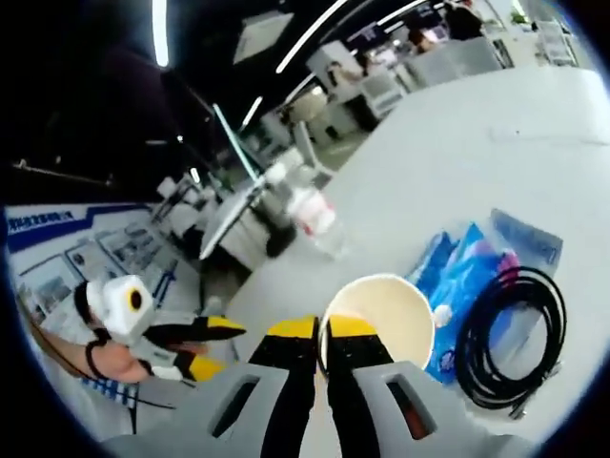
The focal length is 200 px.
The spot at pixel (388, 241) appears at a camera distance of 0.276m.
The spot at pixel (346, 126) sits 3.572m from the camera.
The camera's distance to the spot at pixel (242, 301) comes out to 0.430m.
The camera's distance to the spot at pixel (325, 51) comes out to 2.520m.
